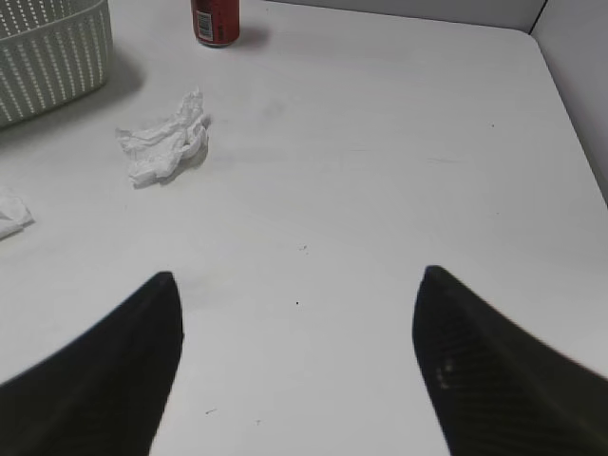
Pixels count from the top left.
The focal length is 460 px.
Input: Is the white waste paper wad at pixel <157, 147> less than 300 mm from where the fingers end?
Output: no
Input: Say the depth of the basket at pixel <55, 42>. Report lengths in millimetres.
Output: 429 mm
Input: Which way and how far, horizontally and vertically, to line the fingers up with the basket at pixel <55, 42> (millimetres)?
Output: left by 217 mm, then up by 36 mm
